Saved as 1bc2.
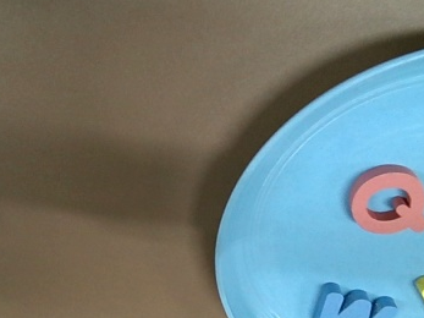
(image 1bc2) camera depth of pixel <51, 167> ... 22.7 cm
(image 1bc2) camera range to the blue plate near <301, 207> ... 23.0 cm
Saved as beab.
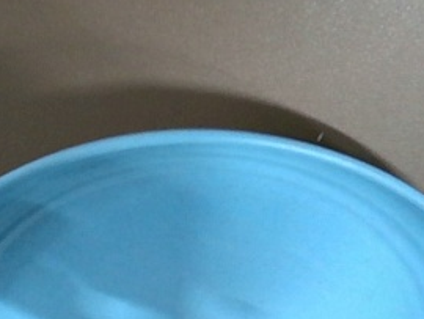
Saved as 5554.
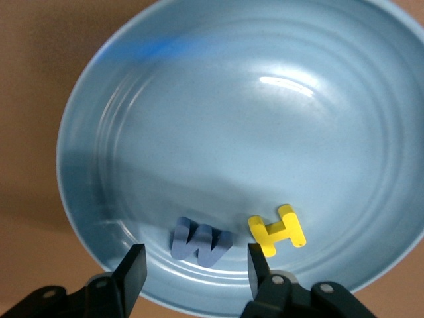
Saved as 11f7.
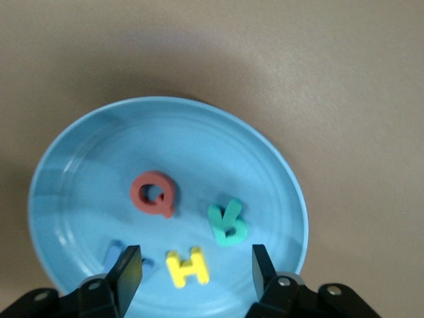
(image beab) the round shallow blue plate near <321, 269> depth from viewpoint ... 18.1 cm
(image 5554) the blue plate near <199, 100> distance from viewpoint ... 12.6 cm
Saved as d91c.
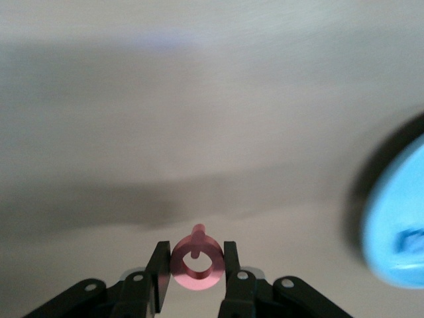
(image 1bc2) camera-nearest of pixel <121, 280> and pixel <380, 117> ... pixel <380, 117>
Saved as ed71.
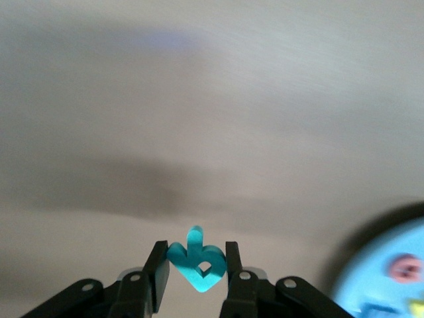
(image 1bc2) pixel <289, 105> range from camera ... 21.4 cm
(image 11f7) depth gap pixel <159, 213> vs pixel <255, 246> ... 4.1 cm
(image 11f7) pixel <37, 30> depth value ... 16.6 cm
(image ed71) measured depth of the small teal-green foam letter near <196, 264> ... 14.6 cm
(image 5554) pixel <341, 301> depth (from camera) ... 9.5 cm
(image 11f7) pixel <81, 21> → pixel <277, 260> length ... 21.7 cm
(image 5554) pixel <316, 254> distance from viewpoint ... 17.2 cm
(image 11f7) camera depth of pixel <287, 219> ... 18.7 cm
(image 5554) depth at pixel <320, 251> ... 17.1 cm
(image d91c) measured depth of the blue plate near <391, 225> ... 25.5 cm
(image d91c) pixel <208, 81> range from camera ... 17.9 cm
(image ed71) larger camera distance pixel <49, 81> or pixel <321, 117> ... pixel <321, 117>
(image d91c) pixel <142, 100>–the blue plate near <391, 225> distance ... 26.3 cm
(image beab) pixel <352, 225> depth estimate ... 17.4 cm
